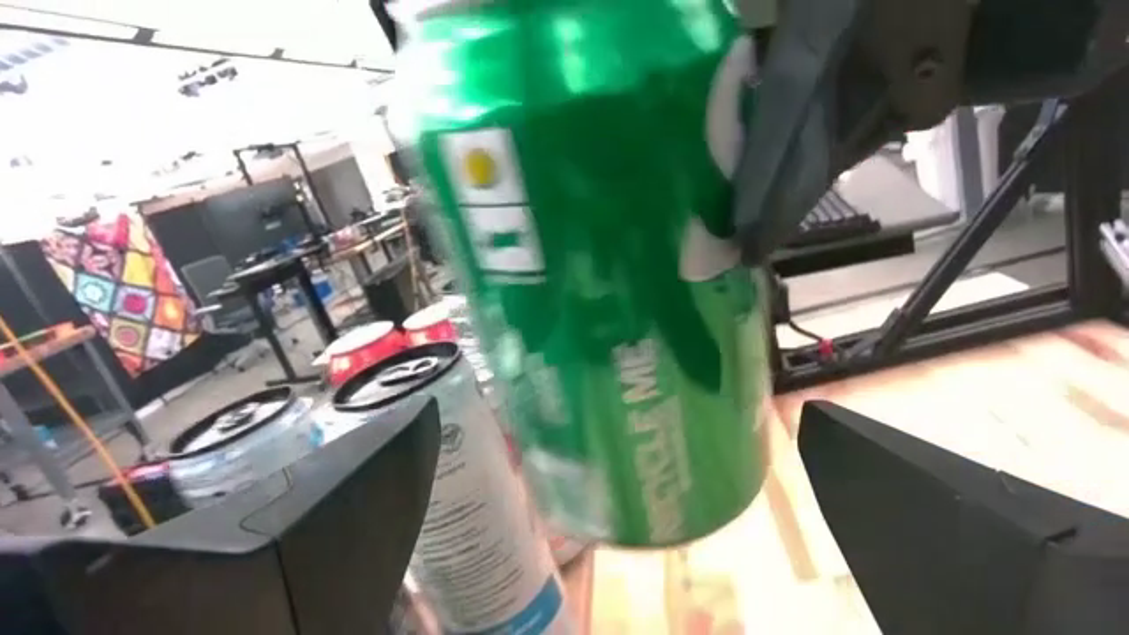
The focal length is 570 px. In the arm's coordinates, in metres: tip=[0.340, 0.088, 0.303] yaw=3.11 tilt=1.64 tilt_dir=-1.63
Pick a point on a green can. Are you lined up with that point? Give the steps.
Green can: pixel (600, 300)
Spot straight below the gripper: (638, 469)
Offset right in the image ~ 0.003 m
Offset up in the image ~ -0.012 m, after correcting for the viewing angle (in raw pixels, the point is above the landing spot)
Image right, in the arm's axes = (cos(yaw), sin(yaw)) = (cos(3.11), sin(3.11)) = (-1.000, 0.032)
Image up, in the arm's axes = (-sin(yaw), cos(yaw)) = (-0.032, -1.000)
Move = offset right * image right + offset up * image up = 0.003 * (-1.000, 0.032) + (-0.012) * (-0.032, -1.000) = (-0.003, 0.012) m
New position = tip + move = (0.340, 0.088) + (-0.003, 0.012) = (0.337, 0.100) m
Distance to move = sqrt((-0.003)**2 + 0.012**2) = 0.012 m
Lined up (within 0.02 m)? 0.012 < 0.02, so yes
